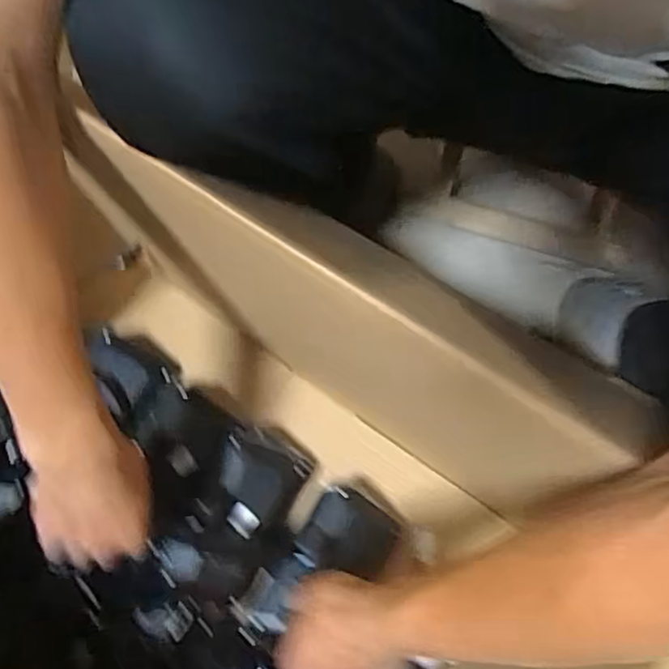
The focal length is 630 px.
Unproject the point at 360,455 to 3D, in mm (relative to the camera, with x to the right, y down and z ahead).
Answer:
(28, 131, 689)

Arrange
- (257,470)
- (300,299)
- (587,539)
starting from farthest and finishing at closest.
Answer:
(257,470), (300,299), (587,539)

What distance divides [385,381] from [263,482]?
16.4 centimetres

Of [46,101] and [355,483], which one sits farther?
[355,483]

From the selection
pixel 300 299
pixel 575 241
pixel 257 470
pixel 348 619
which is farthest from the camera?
pixel 575 241

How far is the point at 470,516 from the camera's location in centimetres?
65.7

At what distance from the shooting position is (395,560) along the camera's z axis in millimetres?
649

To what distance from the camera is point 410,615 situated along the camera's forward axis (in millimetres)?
344

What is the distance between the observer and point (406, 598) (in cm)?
35.1

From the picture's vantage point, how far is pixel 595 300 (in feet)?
2.232

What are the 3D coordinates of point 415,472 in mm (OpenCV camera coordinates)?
(87, 148, 681)

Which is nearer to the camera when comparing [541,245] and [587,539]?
[587,539]

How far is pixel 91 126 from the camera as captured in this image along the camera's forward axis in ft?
1.249

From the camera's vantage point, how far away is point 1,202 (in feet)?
1.116

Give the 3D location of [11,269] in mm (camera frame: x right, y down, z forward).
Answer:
(-179, -36, 352)

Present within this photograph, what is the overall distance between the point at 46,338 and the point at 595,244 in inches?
24.00

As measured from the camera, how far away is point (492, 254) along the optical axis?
0.776 metres

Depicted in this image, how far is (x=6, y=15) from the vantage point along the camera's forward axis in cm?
29.9

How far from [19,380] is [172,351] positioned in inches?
13.61

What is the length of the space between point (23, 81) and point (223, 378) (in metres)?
0.438

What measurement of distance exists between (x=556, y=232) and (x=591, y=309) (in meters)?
0.124

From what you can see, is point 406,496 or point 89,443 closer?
point 89,443

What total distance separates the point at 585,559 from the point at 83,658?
1.798ft
